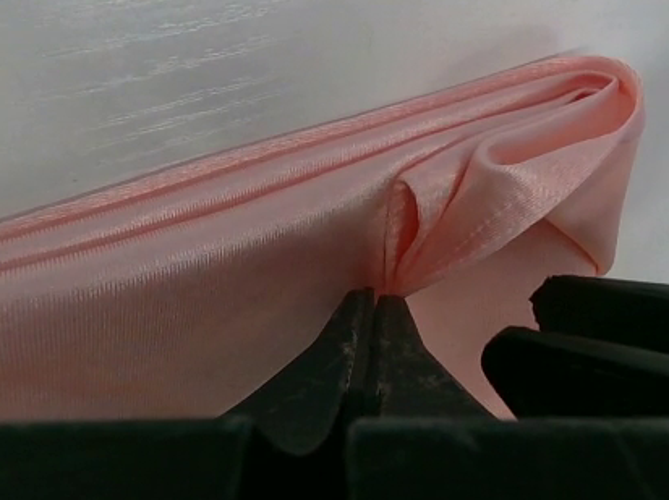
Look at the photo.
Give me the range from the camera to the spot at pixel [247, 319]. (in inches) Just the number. 5.2
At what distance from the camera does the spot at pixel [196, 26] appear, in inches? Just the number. 4.4
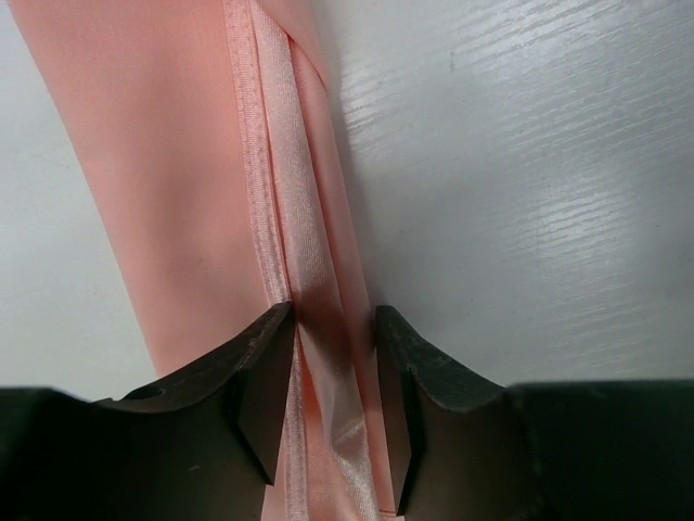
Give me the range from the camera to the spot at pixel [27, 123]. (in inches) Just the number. 6.0
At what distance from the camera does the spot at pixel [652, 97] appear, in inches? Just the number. 4.5
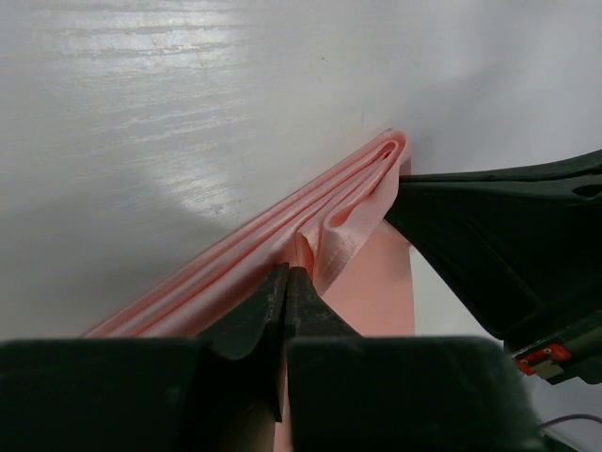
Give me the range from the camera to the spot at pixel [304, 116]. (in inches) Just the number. 5.5
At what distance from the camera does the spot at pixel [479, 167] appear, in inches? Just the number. 10.0
